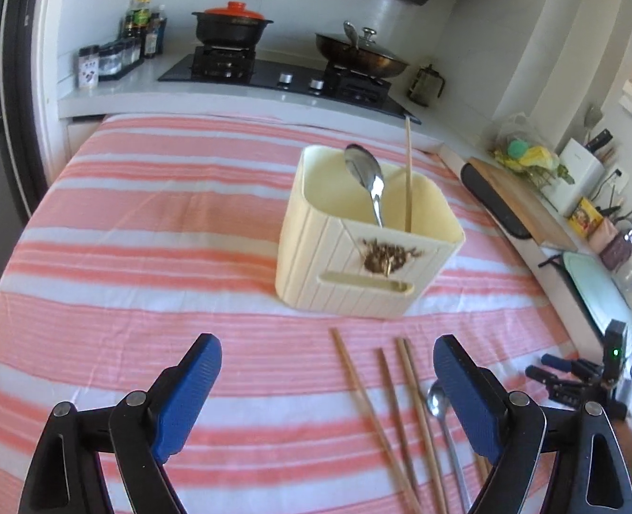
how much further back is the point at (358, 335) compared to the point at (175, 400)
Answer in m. 0.222
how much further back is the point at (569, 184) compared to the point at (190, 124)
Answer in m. 0.162
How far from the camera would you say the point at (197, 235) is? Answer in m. 0.325
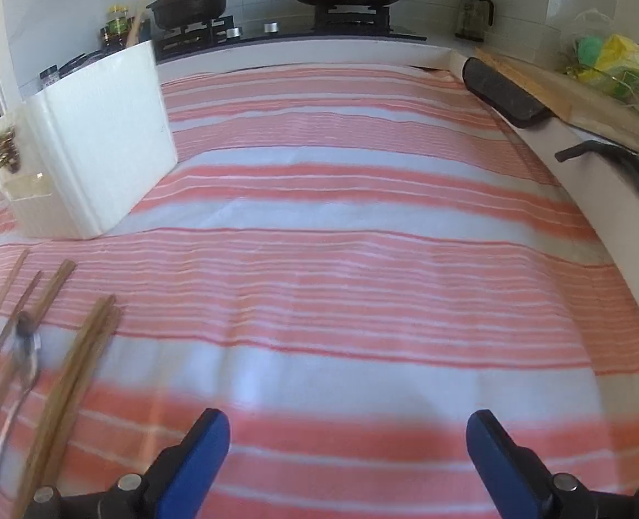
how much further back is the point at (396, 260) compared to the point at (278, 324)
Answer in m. 0.026
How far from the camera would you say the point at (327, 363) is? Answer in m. 0.136
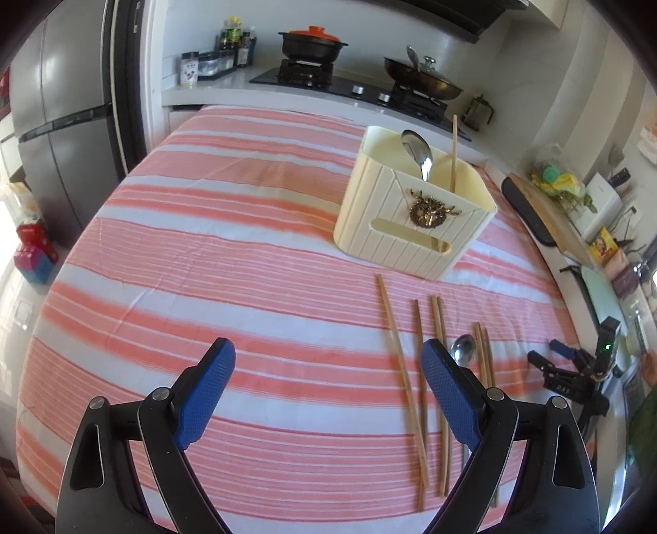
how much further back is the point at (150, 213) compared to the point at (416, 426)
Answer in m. 0.080
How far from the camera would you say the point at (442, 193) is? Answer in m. 0.213
